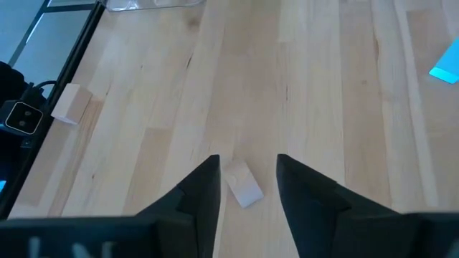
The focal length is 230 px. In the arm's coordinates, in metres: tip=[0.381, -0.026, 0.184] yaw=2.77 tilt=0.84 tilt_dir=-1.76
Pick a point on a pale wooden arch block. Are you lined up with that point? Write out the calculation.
Pale wooden arch block: pixel (242, 183)
Going straight down, the gripper lands at: (269, 214)
Offset right in the image ≈ -0.029 m
Offset up in the image ≈ 0.033 m
Image right, in the arm's axes = (cos(yaw), sin(yaw)) = (cos(2.77), sin(2.77)) = (-0.932, 0.363)
Image up, in the arm's axes = (-sin(yaw), cos(yaw)) = (-0.363, -0.932)
Move = offset right × image right + offset up × image up = -0.029 × (-0.932, 0.363) + 0.033 × (-0.363, -0.932) = (0.015, -0.041) m
Target = tip + move = (0.381, -0.026) + (0.015, -0.041) = (0.396, -0.067) m
Length of the move = √(0.015² + (-0.041)²) = 0.044 m
Lined up (within 0.02 m)? 0.044 ≥ 0.02, so no
